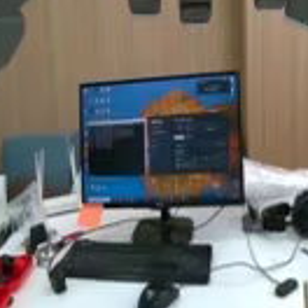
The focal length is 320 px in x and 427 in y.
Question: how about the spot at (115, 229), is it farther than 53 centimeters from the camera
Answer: Yep.

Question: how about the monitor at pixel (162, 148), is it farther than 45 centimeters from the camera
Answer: Yep.

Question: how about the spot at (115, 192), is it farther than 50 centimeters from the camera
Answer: Yep.

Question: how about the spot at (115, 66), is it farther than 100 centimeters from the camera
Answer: Yep.

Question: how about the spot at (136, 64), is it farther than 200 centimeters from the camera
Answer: Yep.

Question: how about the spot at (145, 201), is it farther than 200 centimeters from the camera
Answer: Nope.

